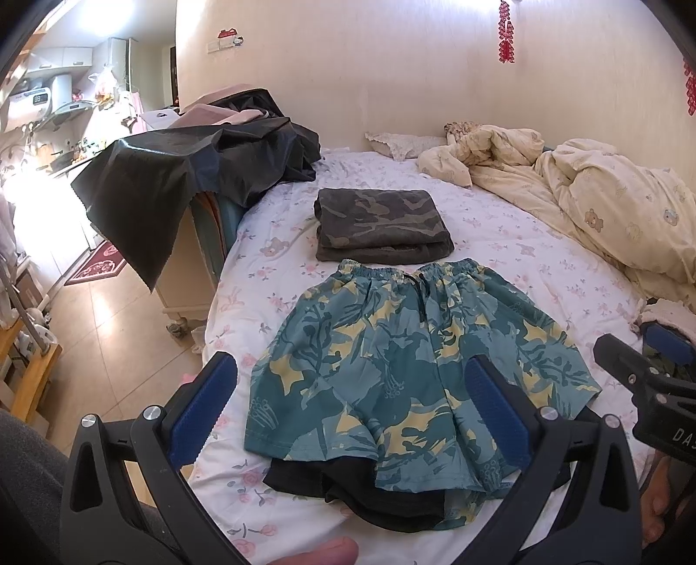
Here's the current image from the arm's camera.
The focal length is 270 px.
the spot at pixel <145, 277> vs the spot at pixel <391, 98> farther ... the spot at pixel <391, 98>
real distance the spot at pixel <145, 277> to the spot at pixel <234, 103> ... 1.105 m
viewer distance to the spot at pixel <368, 345> ... 0.331 m
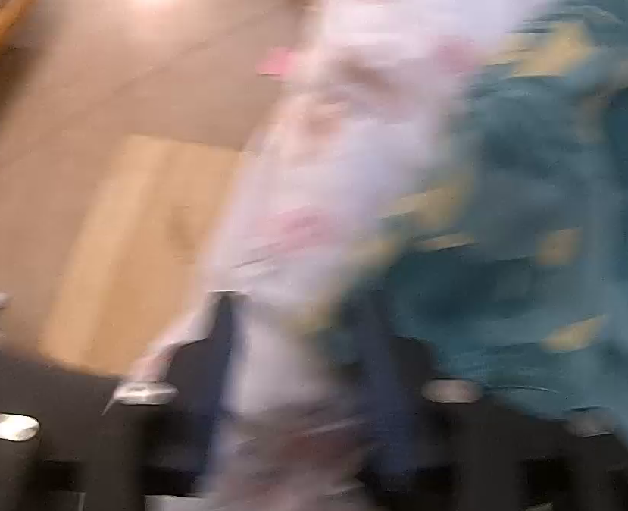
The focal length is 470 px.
the spot at pixel <79, 8> vs the spot at pixel <307, 449> farther ... the spot at pixel <79, 8>
real distance the spot at pixel <404, 115> to the spot at pixel <173, 41> ... 0.915 m
viewer distance to the spot at pixel <521, 130> ... 0.125 m
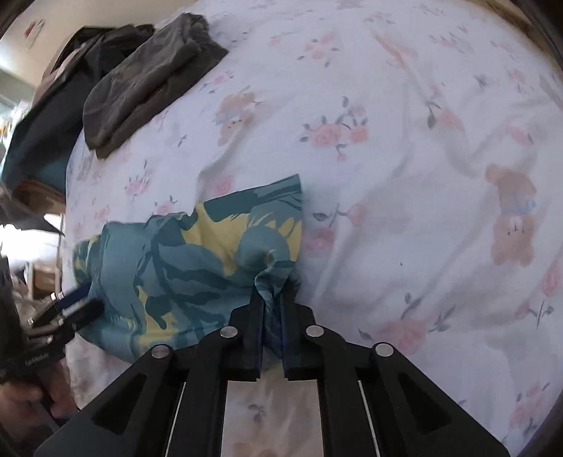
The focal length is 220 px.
the spot at pixel <418, 339> vs the spot at pixel <249, 135> farther ... the spot at pixel <249, 135>
real distance the spot at pixel <249, 135> to the spot at pixel <350, 335> ... 0.168 m
viewer distance to the spot at pixel <223, 242> ... 0.112 m
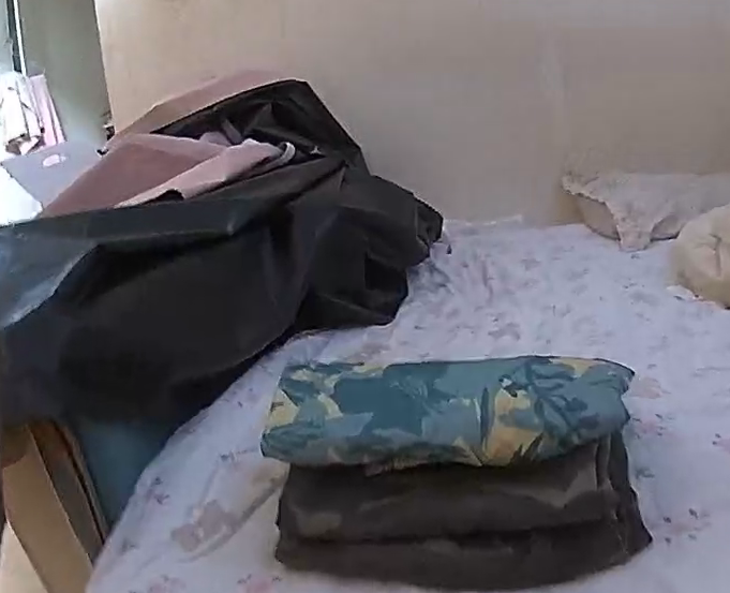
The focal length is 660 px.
the spot at pixel <724, 349> vs the spot at pixel <289, 397> farther ... the spot at pixel <724, 349>
real distance the spot at pixel <724, 349> to the spot at pixel <564, 0> ... 1.059 m
viewer distance to the spot at pixel <497, 239> ... 1.460 m
